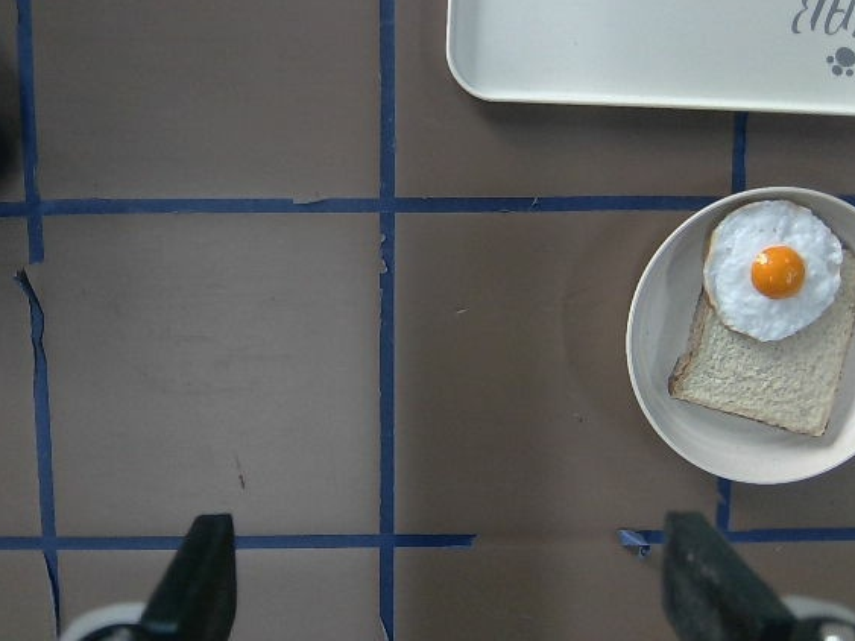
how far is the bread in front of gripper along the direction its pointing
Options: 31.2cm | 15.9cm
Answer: 31.2cm
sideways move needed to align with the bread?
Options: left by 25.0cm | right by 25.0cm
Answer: right by 25.0cm
